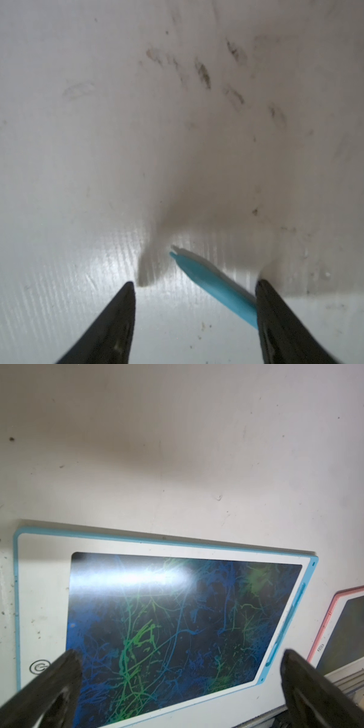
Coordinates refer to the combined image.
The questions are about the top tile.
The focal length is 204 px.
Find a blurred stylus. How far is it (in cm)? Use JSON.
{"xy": [212, 290], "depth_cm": 9.3}
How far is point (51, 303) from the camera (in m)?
0.104
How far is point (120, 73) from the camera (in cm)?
7.6
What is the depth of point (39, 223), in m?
0.093
